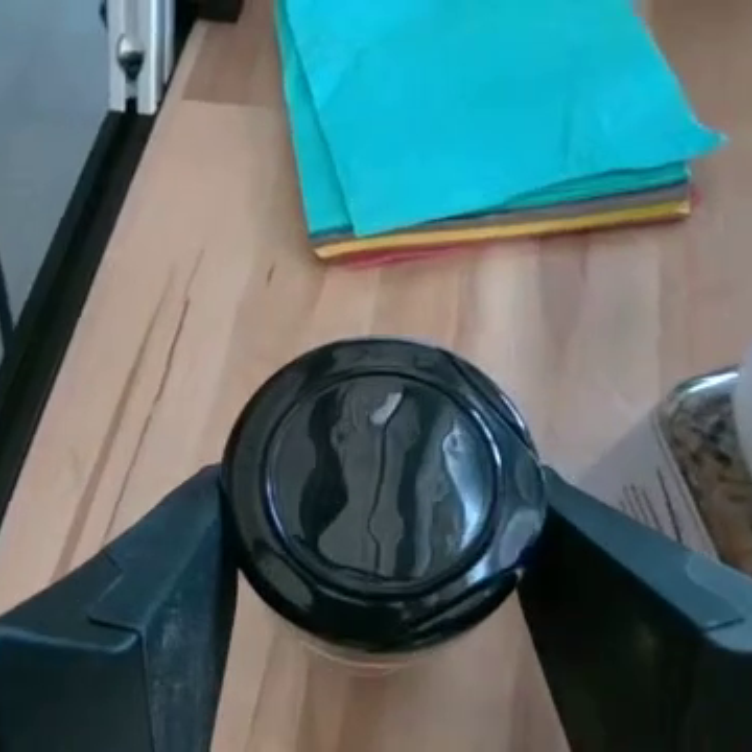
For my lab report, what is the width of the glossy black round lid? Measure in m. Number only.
0.040

